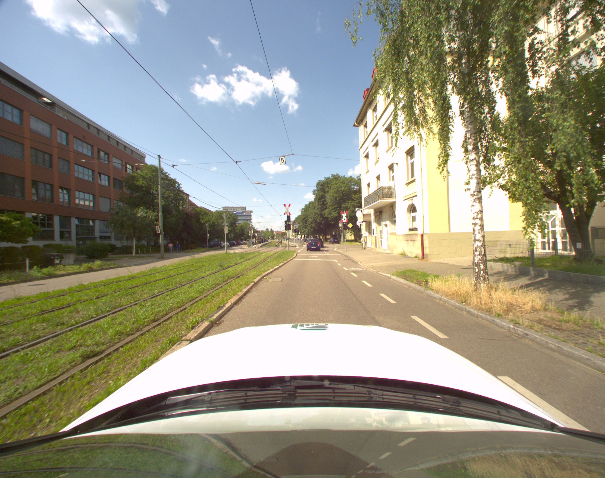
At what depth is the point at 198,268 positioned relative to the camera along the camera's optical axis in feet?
39.9

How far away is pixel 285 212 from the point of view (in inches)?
986

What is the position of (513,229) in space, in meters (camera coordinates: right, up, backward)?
(12.23, 0.47, -13.38)

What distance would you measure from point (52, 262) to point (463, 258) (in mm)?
26048

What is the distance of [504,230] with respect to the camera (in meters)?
13.4

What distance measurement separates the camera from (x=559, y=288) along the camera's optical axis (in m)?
5.61

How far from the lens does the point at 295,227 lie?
136 feet

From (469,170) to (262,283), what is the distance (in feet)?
21.3

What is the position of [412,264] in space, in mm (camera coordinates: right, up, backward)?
(5277, -1338, -11306)

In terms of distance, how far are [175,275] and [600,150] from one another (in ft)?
49.6

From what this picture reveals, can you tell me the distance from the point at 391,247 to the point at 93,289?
18.0 metres

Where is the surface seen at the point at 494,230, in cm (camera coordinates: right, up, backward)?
(1111, 45, -1341)

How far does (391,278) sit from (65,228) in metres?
46.7

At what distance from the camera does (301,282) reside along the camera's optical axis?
770 centimetres

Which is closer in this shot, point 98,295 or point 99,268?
point 98,295

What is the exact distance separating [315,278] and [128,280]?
7537 millimetres

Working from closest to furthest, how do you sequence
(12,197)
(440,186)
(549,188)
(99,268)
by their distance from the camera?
(549,188) → (440,186) → (99,268) → (12,197)

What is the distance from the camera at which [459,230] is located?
13.4m

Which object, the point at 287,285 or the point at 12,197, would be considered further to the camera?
the point at 12,197

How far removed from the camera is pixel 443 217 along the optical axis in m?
13.3

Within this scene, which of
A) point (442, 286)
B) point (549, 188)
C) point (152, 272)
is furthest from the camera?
point (152, 272)

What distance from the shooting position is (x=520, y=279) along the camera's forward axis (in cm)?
673

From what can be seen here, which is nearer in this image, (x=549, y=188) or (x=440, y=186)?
(x=549, y=188)
